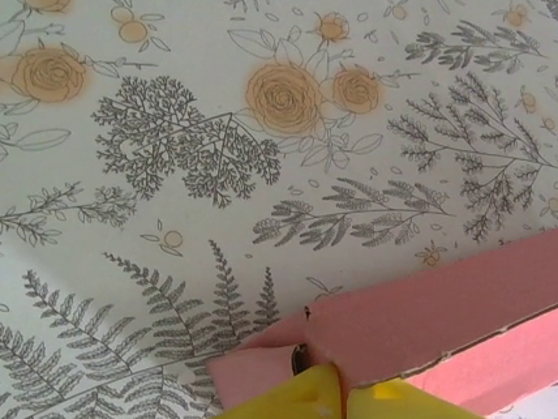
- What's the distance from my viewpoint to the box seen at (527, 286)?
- 11.0 cm.
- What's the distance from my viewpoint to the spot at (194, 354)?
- 21.7 cm.
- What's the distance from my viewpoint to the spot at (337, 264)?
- 24.3 cm.
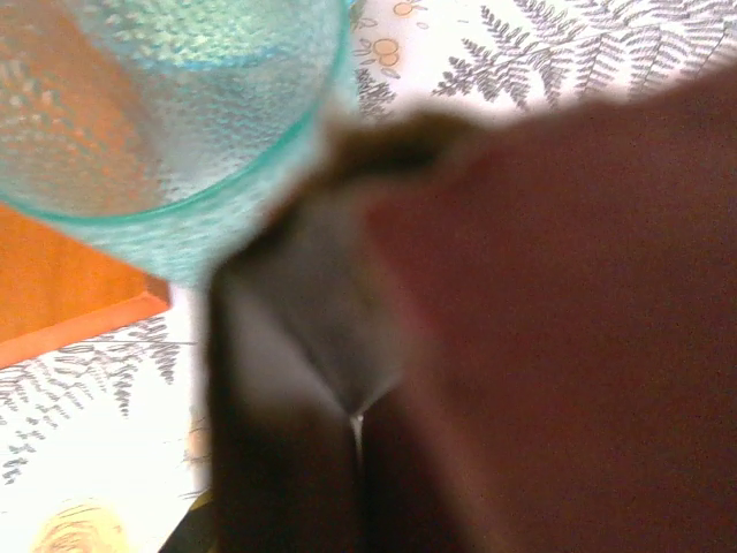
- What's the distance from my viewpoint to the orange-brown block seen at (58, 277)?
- 16.1 cm.
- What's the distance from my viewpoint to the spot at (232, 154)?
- 15.7 cm.
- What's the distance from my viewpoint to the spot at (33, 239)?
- 16.7 cm.
